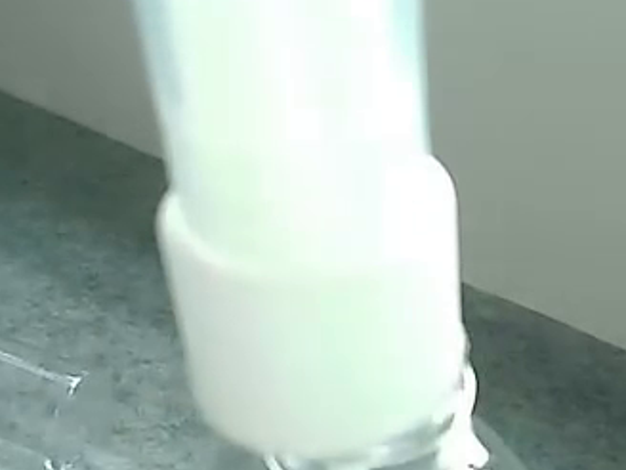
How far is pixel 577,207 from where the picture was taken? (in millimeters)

444

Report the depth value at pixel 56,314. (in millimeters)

379

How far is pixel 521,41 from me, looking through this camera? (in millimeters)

432

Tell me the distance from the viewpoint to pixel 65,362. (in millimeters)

351

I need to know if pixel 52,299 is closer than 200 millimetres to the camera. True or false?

False.

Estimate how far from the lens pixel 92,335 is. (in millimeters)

371

